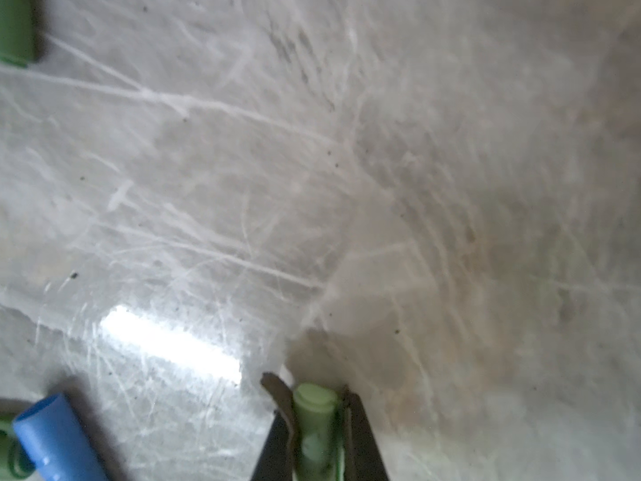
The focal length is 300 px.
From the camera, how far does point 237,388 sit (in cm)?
9.7

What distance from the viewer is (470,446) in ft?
0.33

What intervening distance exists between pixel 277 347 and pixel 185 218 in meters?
0.05

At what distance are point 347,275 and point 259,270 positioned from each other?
27 millimetres

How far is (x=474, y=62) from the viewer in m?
0.08

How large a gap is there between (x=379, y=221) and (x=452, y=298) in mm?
31

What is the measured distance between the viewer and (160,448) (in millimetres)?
101

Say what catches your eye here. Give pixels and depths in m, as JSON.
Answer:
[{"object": "pale green cap", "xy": [313, 440], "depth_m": 0.082}]

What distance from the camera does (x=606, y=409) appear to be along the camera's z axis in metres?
0.10

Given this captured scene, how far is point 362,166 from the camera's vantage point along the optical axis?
8.4 centimetres

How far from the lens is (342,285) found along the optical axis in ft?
0.30

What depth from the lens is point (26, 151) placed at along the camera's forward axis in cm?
8.3

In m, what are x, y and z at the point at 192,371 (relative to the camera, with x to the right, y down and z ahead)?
(-0.041, 0.040, 0.095)

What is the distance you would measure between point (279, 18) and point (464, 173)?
0.06 metres

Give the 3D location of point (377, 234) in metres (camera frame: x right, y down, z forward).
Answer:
(0.016, -0.002, 0.088)
